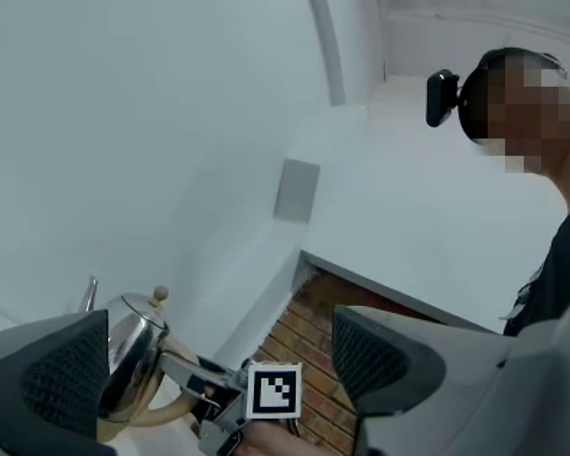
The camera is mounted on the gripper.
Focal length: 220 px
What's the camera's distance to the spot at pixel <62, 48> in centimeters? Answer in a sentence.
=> Its depth is about 15.8 centimeters.
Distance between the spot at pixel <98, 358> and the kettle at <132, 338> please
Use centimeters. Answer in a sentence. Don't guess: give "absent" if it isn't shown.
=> That's roughly 19.6 centimeters.
